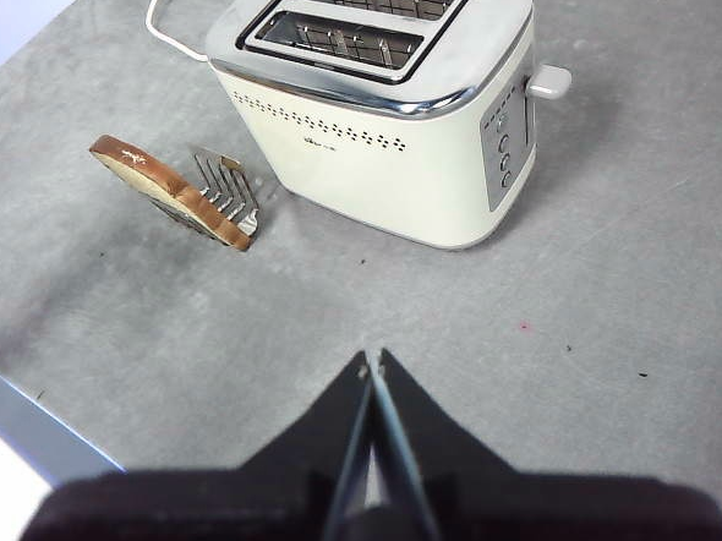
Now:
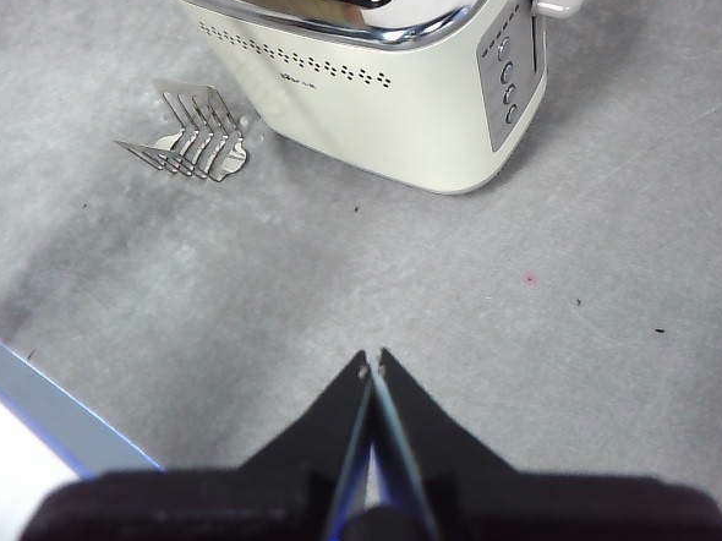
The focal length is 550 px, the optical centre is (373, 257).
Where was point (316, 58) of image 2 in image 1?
[339, 124]
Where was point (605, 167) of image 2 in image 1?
[588, 229]
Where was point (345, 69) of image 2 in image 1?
[365, 134]
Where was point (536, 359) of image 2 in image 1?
[531, 400]
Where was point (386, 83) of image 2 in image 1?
[401, 148]
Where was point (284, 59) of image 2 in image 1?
[310, 125]
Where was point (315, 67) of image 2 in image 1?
[337, 133]
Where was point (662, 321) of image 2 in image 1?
[645, 366]
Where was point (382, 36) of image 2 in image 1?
[400, 107]
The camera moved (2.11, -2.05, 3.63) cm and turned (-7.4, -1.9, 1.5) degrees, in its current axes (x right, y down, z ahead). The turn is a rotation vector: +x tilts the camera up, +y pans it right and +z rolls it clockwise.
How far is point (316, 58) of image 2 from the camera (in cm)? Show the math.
In image 1: (339, 124)
Lens distortion: small
With the camera's turn undone = (339, 124) rotated by (7.4, 1.9, -1.5) degrees = (352, 47)
Shift in x = 352 − 316 = 36 px
Pixels from centre = 352 − 373 = -21 px
Depth = (focal length × move right − pixels from centre × move ahead) / shift = (550 × 2.11 − (-21) × 3.63) / 36 = (1160.5 − (-76.23)) / 36 = 1236.73 / 36 = 34.4 cm
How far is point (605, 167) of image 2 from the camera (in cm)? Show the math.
In image 1: (588, 229)
Lens distortion: small
With the camera's turn undone = (588, 229) rotated by (7.4, 1.9, -1.5) degrees = (611, 150)
Shift in y = 150 − 167 = -17 px
Pixels from centre = 150 − 257 = -107 px
Depth = (focal length × move down − pixels from centre × move ahead) / shift = (550 × (-2.05) − (-107) × 3.63) / (-17) = (-1127.5 − (-388.41)) / (-17) = -739.09 / (-17) = 43.5 cm
